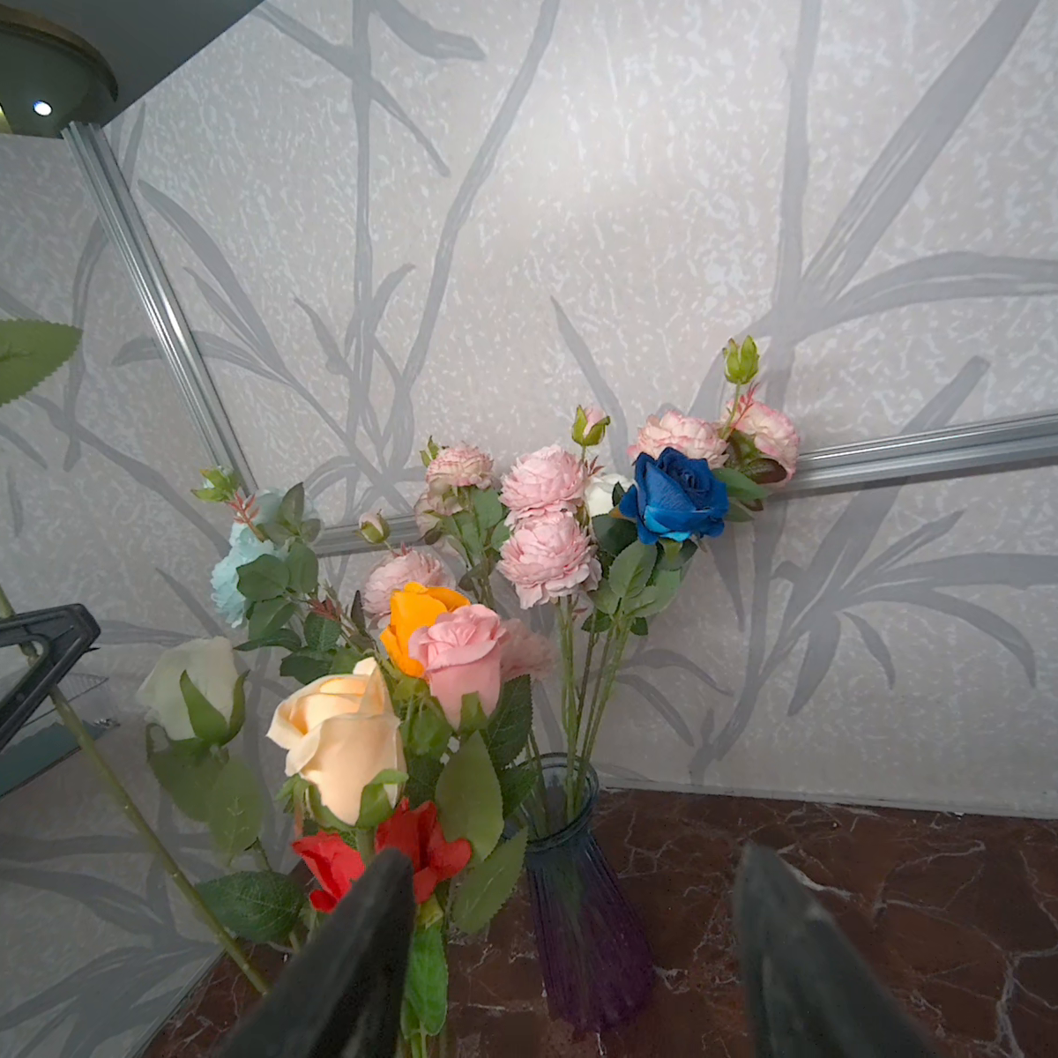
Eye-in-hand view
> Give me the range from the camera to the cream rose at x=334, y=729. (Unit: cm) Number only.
22.4
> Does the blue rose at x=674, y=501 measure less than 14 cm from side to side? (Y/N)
Y
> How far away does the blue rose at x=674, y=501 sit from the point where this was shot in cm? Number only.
39.5
